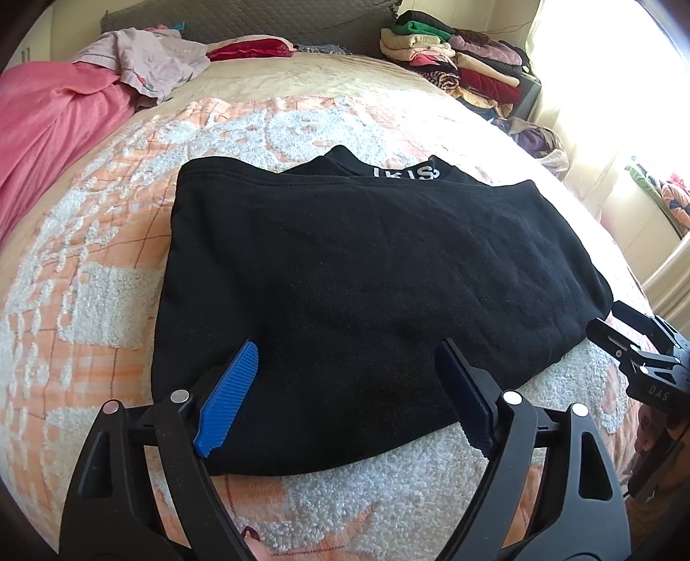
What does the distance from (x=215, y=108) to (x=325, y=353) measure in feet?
1.49

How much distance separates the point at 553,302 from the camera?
16.9 centimetres

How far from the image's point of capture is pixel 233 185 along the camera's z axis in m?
0.17

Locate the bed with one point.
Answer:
[85, 267]

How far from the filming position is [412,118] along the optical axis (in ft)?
1.56

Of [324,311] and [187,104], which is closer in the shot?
[324,311]

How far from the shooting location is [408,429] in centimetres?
11.4

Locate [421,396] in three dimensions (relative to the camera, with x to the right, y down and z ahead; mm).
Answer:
(40, 62, 123)

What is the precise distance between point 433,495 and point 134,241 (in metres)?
0.28

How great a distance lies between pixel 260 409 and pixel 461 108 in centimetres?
92.0

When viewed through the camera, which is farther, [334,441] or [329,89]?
[329,89]

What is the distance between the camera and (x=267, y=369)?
0.12 m

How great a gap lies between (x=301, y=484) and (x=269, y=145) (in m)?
0.33

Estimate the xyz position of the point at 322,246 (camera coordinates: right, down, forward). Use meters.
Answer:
(-0.013, -0.017, 0.162)

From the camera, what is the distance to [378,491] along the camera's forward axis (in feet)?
0.32

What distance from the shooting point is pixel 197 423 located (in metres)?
0.06

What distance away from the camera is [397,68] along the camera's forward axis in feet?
3.30

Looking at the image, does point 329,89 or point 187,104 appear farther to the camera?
point 329,89
